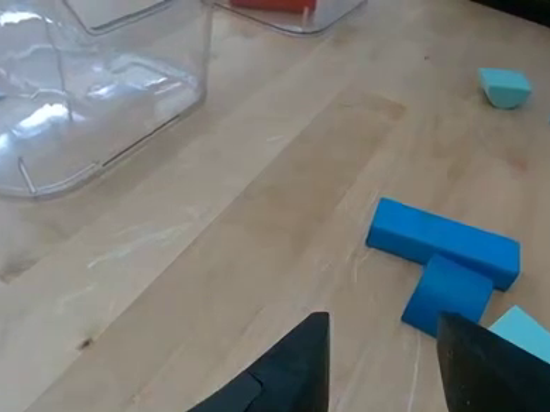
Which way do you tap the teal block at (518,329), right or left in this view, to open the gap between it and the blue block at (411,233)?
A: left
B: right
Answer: B
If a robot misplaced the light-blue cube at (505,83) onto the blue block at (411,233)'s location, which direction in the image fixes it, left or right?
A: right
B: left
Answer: A
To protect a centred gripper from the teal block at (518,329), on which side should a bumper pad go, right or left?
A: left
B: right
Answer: B
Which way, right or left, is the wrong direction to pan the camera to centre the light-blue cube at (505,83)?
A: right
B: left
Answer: B
